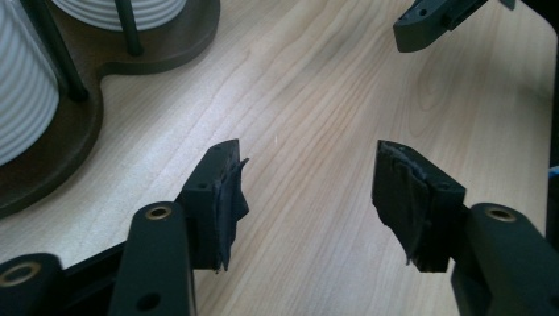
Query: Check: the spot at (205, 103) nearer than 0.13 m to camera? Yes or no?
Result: no
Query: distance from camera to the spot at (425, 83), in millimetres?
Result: about 237 mm
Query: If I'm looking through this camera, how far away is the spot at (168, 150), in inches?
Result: about 5.9 in
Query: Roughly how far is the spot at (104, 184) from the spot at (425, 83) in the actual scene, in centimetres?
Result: about 24.0 cm
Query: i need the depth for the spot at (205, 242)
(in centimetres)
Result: about 7.4 cm
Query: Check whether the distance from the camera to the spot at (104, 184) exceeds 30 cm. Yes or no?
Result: no
